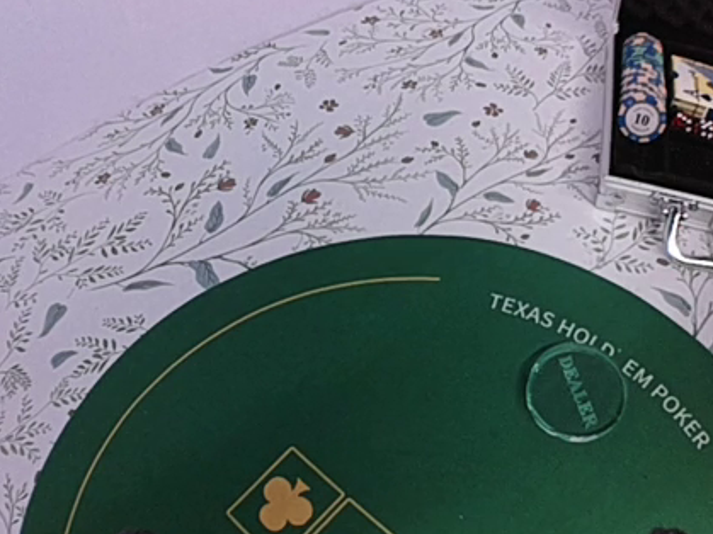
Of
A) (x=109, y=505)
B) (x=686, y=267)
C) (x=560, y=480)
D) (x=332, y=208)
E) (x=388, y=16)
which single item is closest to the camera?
(x=560, y=480)

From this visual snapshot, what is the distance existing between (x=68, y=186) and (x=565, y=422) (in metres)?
0.45

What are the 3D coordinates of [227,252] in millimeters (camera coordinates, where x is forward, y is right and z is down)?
(414, -94, -11)

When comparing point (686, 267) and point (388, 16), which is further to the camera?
point (388, 16)

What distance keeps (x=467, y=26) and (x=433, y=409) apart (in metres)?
0.40

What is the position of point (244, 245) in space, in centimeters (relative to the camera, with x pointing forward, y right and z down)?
(41.6, -8.1, -1.5)

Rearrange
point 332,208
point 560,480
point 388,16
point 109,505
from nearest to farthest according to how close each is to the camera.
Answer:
point 560,480 < point 109,505 < point 332,208 < point 388,16

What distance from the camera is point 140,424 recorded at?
13.46 inches

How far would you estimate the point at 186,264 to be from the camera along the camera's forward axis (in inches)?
16.29

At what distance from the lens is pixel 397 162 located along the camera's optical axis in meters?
0.45

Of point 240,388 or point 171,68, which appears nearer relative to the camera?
point 240,388

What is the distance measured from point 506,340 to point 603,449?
8.9 cm

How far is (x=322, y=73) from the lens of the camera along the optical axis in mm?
525

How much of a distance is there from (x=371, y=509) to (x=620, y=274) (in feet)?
0.72

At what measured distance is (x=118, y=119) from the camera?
20.93 inches

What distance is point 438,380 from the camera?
33.5cm

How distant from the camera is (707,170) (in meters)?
0.39

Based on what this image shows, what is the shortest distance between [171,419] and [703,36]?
54.4 cm

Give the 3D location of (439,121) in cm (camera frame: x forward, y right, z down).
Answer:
(46.7, 6.8, -12.1)

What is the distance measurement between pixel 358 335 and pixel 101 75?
1.195 ft

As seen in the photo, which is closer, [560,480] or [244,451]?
[560,480]

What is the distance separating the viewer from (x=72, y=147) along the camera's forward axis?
1.703 feet

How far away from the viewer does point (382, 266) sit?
388mm
